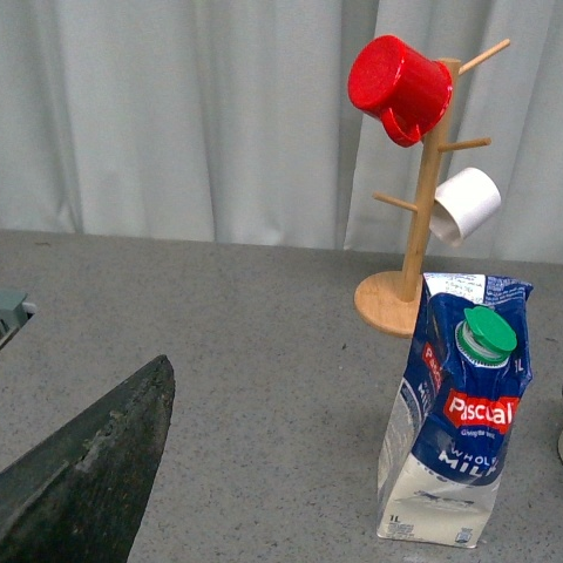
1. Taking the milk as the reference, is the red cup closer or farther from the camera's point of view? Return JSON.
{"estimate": "farther"}
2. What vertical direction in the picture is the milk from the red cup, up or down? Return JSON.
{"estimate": "down"}
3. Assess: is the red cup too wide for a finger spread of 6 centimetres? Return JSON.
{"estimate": true}
